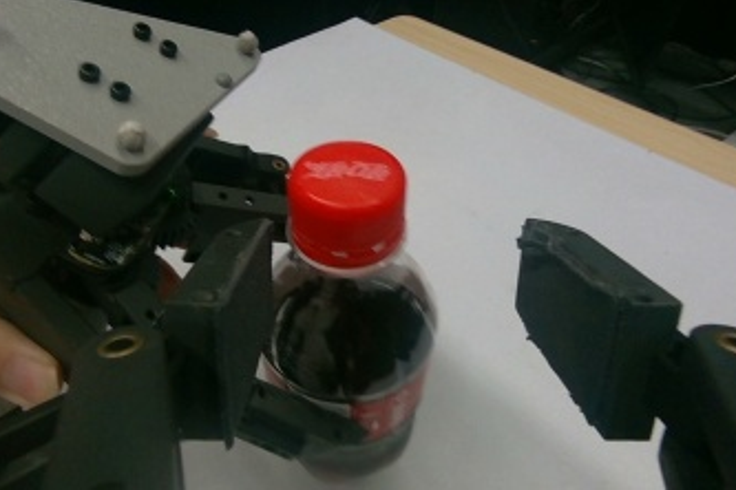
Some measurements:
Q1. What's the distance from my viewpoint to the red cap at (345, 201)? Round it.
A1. 0.11 meters

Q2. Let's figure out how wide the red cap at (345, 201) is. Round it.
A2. 0.03 meters

